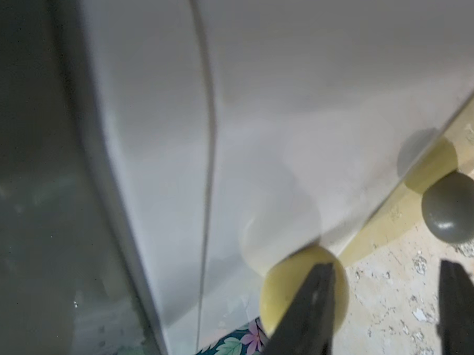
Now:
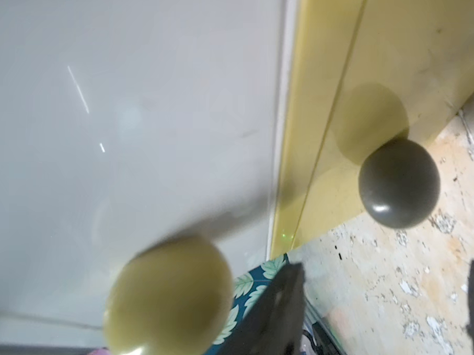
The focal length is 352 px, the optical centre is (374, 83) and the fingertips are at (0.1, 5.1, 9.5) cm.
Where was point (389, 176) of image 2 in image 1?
[453, 201]
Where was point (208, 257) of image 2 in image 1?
[321, 257]
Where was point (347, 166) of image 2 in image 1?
[412, 194]
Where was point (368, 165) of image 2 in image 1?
[431, 193]
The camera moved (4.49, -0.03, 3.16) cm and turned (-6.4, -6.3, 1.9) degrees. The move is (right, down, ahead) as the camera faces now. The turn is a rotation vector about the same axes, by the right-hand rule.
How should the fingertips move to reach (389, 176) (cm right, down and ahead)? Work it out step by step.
In image 1: (453, 201)
Lens distortion: small
Without the rotation = (453, 201) rotated by (6.4, 6.3, -1.9) degrees = (495, 158)
Disparity in x = 495 - 389 = 106 px
Pixels from centre = 495 - 374 = 121 px
Depth = (focal length × move right - pixels from centre × move ahead) / disparity = (352 × 4.49 - 121 × 3.16) / 106 = (1580.48 - 382.36) / 106 = 1198.12 / 106 = 11.3 cm
Right of the camera ≈ 0.5 cm
Down from the camera ≈ 2.8 cm
From the fingertips = (right, down, depth) - fingertips = (0.5, 2.8, 11.3) - (0.1, 5.1, 9.5) = (0.4, -2.3, 1.8) cm
Would the fingertips close on that exact spot? no
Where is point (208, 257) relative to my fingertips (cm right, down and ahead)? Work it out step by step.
In image 1: (321, 257)
Lens distortion: small
Without the rotation = (321, 257) rotated by (6.4, 6.3, -1.9) degrees = (366, 210)
Disparity in x = 366 - 208 = 158 px
Pixels from centre = 366 - 374 = -8 px
Depth = (focal length × move right - pixels from centre × move ahead) / disparity = (352 × 4.49 - (-8) × 3.16) / 158 = (1580.48 - (-25.28)) / 158 = 1605.76 / 158 = 10.2 cm
Right of the camera ≈ -4.9 cm
Down from the camera ≈ 4.7 cm
From the fingertips = (right, down, depth) - fingertips = (-4.9, 4.7, 10.2) - (0.1, 5.1, 9.5) = (-5.0, -0.4, 0.7) cm
Would the fingertips close on that exact spot? maybe
